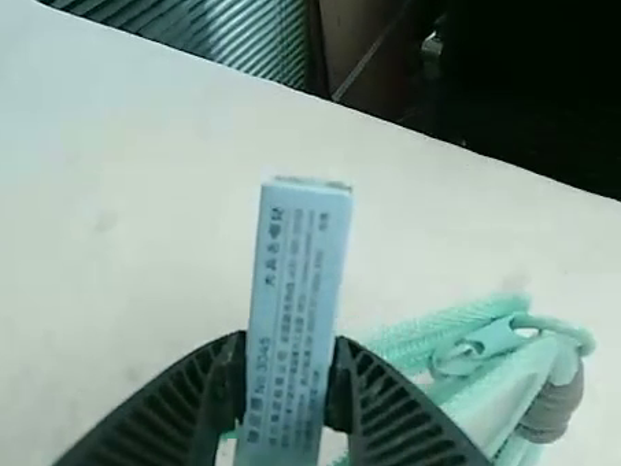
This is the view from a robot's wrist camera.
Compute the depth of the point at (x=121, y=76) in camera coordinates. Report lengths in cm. About 56.6 centimeters
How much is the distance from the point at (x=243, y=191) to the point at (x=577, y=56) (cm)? About 36.2 centimeters
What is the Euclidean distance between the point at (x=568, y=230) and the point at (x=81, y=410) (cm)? About 32.5 centimeters
